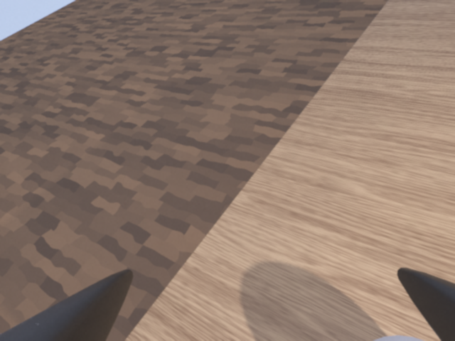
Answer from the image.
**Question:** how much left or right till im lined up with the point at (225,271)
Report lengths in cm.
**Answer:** left 2.1cm

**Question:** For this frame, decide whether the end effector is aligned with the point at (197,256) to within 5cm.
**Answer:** no

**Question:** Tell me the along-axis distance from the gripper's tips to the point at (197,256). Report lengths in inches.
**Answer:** 6.4in

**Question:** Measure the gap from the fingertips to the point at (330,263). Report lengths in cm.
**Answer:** 15.5cm

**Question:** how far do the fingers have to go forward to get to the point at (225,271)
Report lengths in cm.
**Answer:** 14.4cm

